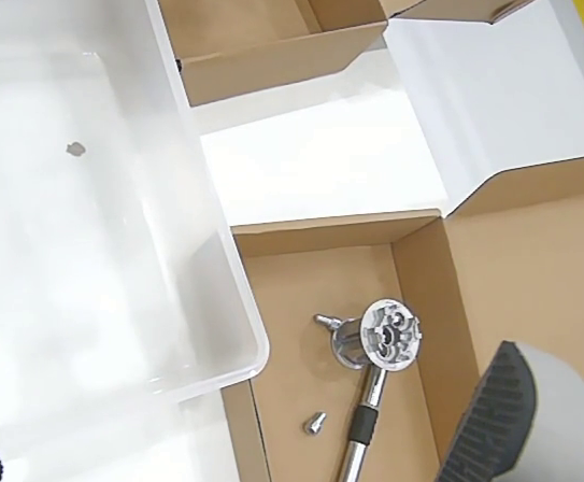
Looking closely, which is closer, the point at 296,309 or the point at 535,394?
the point at 535,394

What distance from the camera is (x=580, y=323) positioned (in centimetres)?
46.8

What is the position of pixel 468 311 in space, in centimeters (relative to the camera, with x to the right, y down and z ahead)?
(14.8, 6.3, 44.7)

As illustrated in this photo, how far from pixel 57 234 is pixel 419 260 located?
1.020 ft

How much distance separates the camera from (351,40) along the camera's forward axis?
48.7 cm

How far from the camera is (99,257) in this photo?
384mm

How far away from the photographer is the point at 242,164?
0.465 meters

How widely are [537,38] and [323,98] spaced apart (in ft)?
4.261

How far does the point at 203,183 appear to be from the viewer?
33.4 centimetres

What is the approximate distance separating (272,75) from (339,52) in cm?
6.8

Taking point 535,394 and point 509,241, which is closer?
point 535,394

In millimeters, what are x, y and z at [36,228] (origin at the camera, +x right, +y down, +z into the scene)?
(-190, -8, 368)

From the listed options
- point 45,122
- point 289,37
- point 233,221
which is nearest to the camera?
point 45,122

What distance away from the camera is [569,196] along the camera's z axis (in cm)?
49.0

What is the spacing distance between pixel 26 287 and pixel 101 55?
0.646 feet

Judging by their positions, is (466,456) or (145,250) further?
(145,250)

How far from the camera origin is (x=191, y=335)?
1.300 feet

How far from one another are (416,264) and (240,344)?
212 millimetres

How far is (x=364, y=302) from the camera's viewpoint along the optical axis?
0.482 meters

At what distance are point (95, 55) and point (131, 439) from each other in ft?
1.006

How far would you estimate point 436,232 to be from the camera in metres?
0.467

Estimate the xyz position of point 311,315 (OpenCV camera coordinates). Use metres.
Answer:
(0.014, 0.069, 0.454)

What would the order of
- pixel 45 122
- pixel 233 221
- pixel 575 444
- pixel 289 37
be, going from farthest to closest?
pixel 289 37
pixel 233 221
pixel 45 122
pixel 575 444
